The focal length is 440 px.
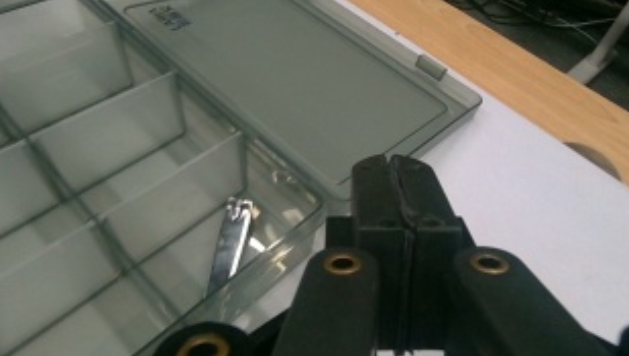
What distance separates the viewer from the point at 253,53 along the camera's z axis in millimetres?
274

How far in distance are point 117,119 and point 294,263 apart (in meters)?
0.099

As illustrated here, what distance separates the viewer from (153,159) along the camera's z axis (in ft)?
0.739

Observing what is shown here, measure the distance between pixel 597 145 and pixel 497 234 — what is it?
13.3 cm

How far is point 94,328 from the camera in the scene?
174mm

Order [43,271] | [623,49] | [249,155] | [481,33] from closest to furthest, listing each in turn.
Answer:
[43,271], [249,155], [481,33], [623,49]

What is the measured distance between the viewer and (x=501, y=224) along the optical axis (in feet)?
0.717

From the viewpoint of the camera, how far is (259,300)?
0.185 meters

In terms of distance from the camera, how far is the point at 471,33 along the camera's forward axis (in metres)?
0.352

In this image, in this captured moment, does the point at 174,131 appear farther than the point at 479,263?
Yes

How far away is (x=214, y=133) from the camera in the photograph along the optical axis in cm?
21.7

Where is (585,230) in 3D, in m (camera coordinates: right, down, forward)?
(0.141, 0.028, 0.220)

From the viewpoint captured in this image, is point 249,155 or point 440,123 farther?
point 440,123

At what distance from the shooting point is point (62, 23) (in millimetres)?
248

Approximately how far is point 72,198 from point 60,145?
0.095 ft

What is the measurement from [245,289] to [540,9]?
1631 millimetres

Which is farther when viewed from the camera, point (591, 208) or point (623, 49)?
point (623, 49)

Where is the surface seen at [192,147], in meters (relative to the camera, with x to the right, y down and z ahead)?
(-0.062, -0.016, 0.232)

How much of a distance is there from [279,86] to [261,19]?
0.065m

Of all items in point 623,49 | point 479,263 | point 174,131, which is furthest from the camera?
point 623,49

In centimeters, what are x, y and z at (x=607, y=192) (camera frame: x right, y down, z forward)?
(16.6, 0.8, 23.7)

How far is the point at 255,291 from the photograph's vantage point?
173 mm

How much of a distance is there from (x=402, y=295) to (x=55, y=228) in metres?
0.173
